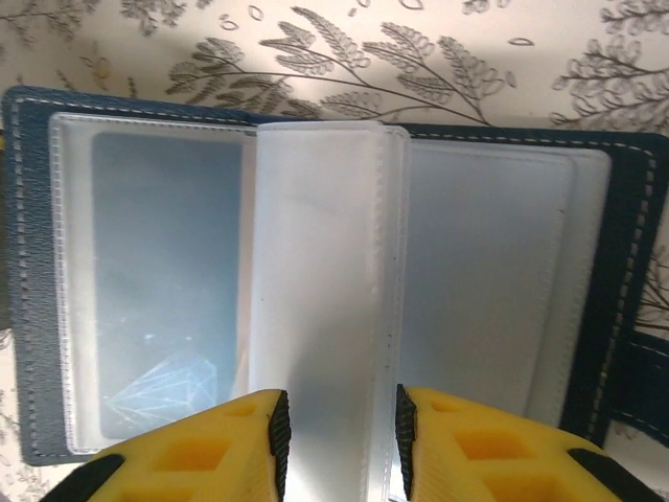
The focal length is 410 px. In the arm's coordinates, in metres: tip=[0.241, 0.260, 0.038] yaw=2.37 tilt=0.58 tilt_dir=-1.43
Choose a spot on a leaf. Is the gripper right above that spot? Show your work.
Leaf: pixel (431, 88)
Spot straight below the gripper: (352, 396)
Gap right in the image ≈ 0.014 m
Gap up in the image ≈ 0.075 m
Image right, in the arm's axes = (cos(yaw), sin(yaw)) = (cos(2.37), sin(2.37)) = (-0.717, 0.697)
Image up, in the arm's axes = (-sin(yaw), cos(yaw)) = (-0.697, -0.717)
Move = gap right × image right + gap up × image up = 0.014 × (-0.717, 0.697) + 0.075 × (-0.697, -0.717) = (-0.062, -0.044) m
Target = tip + move = (0.241, 0.260) + (-0.062, -0.044) = (0.179, 0.216) m
Length of the move = √((-0.062)² + (-0.044)²) = 0.076 m
Lined up (within 0.02 m)? 0.076 ≥ 0.02, so no
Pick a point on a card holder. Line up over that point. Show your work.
Card holder: pixel (570, 214)
Spot straight below the gripper: (352, 396)
Gap right in the image ≈ 0.044 m
Gap up in the image ≈ 0.043 m
Image right, in the arm's axes = (cos(yaw), sin(yaw)) = (cos(2.37), sin(2.37)) = (-0.717, 0.697)
Image up, in the arm's axes = (-sin(yaw), cos(yaw)) = (-0.697, -0.717)
Move = gap right × image right + gap up × image up = 0.044 × (-0.717, 0.697) + 0.043 × (-0.697, -0.717) = (-0.062, 0.000) m
Target = tip + move = (0.241, 0.260) + (-0.062, 0.000) = (0.179, 0.260) m
Length of the move = √((-0.062)² + 0.000²) = 0.062 m
Lined up already (within 0.02 m)? 0.062 ≥ 0.02, so no
